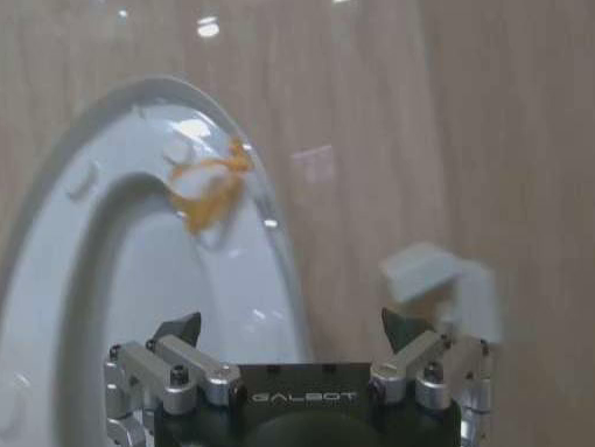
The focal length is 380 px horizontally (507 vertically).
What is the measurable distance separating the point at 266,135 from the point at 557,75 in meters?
0.473

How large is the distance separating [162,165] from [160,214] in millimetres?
51

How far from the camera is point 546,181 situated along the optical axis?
0.425 meters

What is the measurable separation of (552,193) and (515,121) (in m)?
0.084

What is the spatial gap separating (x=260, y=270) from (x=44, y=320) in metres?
0.264

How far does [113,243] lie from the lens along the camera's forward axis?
1.585 ft

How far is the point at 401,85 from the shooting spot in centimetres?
73.2

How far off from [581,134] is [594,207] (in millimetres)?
52

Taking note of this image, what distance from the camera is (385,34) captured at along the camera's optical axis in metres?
0.734

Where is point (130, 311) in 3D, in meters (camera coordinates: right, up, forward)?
(-0.213, -0.083, 0.474)

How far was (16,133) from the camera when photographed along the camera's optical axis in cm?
71.4

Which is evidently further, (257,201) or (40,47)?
(40,47)

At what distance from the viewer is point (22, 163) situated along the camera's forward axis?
71.1 cm

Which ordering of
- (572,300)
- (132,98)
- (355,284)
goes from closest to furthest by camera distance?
(572,300) → (132,98) → (355,284)

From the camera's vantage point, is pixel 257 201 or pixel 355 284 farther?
pixel 355 284

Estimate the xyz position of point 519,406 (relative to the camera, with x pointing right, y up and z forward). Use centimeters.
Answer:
(30.9, -19.1, 54.3)

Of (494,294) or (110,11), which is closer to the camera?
(494,294)

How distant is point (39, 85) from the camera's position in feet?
2.363

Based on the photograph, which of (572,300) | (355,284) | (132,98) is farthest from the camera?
(355,284)

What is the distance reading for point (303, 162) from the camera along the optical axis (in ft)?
2.397

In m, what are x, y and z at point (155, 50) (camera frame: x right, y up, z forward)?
(-0.281, 0.258, 0.732)

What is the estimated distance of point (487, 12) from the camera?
1.623 ft

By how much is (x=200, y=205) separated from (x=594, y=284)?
410 millimetres
